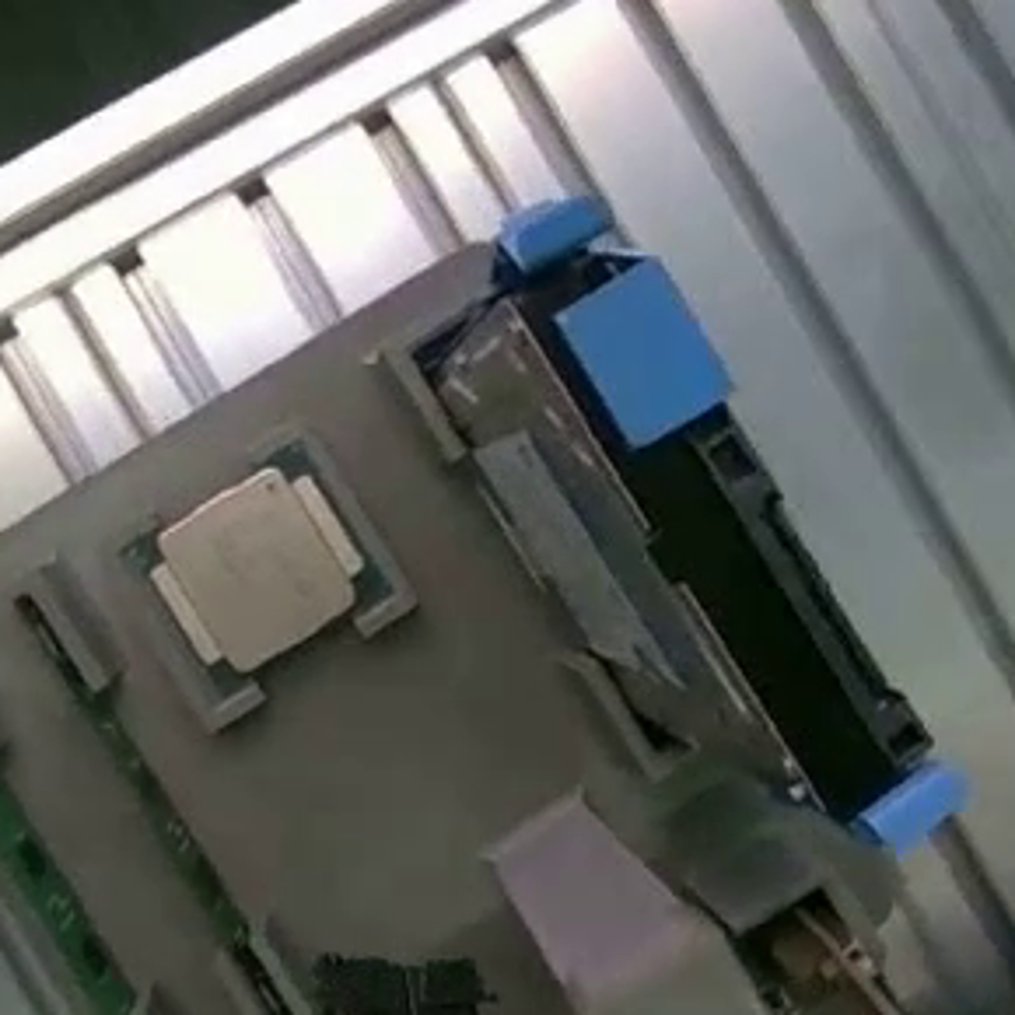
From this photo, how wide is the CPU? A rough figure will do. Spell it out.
four centimetres

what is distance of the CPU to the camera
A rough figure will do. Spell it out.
thirty-six centimetres

